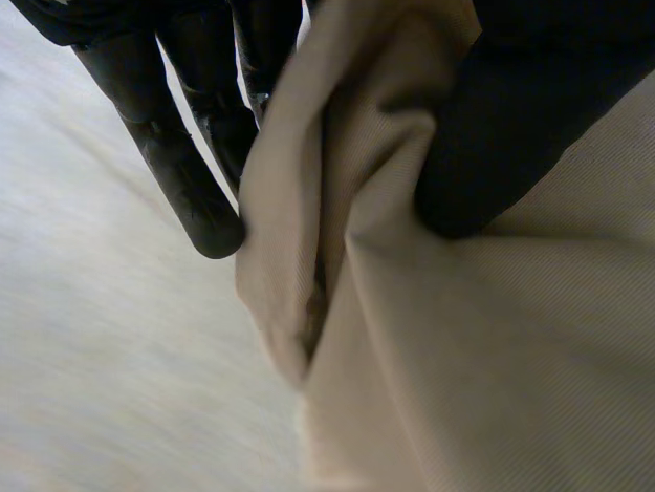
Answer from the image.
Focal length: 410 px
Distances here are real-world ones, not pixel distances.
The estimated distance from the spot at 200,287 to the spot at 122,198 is 7.2 in.
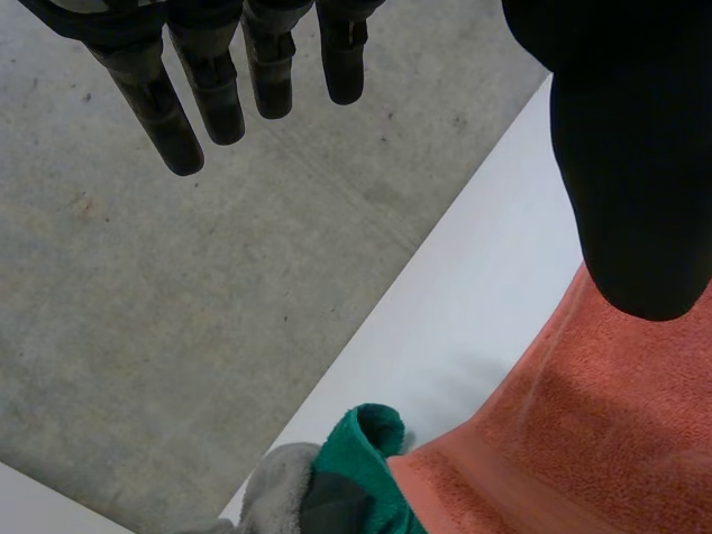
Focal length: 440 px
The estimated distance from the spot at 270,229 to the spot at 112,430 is 13.8 in.
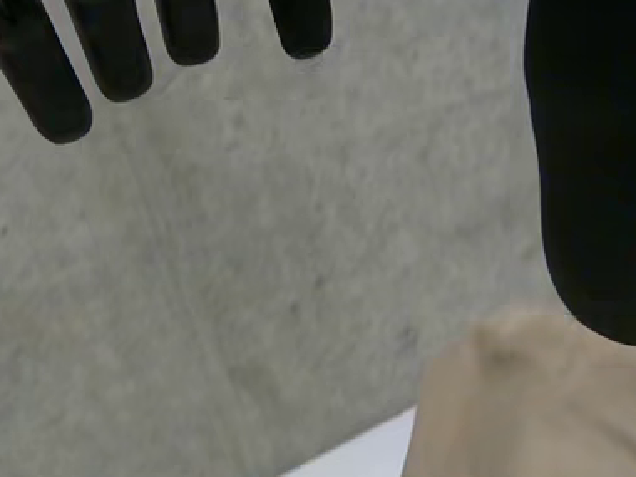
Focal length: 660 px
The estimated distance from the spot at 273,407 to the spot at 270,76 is 13.5 in.
